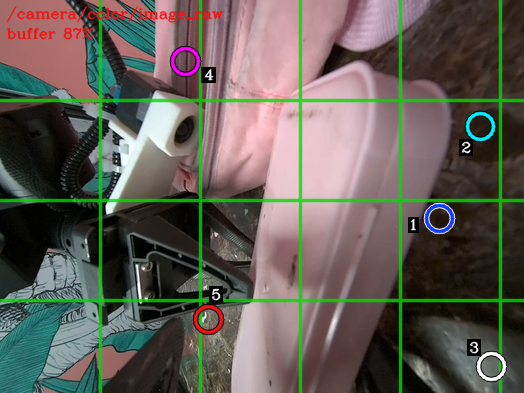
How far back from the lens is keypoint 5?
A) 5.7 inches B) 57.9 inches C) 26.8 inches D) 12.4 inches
D

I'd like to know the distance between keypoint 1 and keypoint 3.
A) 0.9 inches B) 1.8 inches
B

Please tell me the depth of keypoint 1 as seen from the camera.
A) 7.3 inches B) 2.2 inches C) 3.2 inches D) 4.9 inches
C

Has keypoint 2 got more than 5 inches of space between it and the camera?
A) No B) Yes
A

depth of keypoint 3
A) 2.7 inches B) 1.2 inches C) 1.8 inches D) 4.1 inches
A

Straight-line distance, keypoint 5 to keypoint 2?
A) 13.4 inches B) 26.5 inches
A

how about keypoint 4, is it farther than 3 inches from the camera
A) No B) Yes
B

